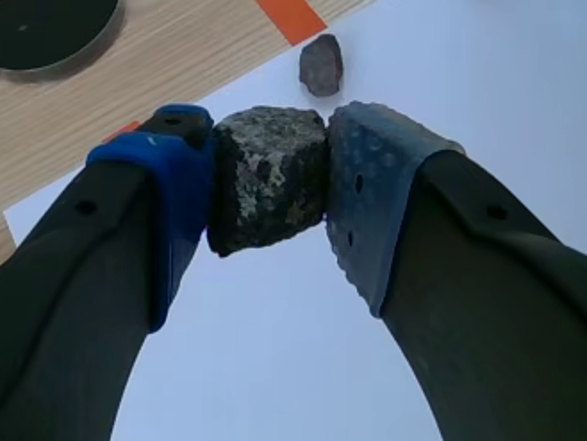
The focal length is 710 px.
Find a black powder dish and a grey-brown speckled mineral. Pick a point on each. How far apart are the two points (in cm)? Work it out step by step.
Black powder dish: at (56, 18), depth ≈ 37.4 cm
Grey-brown speckled mineral: at (270, 183), depth ≈ 13.9 cm
Offset across the image ≈ 11.8 cm
Depth offset = 37.4 − 13.9 = 23.5 cm
Total distance = √(offset across the image² + depth offset²) = √(11.8² + 23.5²) = 26.3 cm
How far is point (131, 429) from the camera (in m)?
0.263
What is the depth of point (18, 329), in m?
0.079
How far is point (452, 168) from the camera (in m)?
0.111
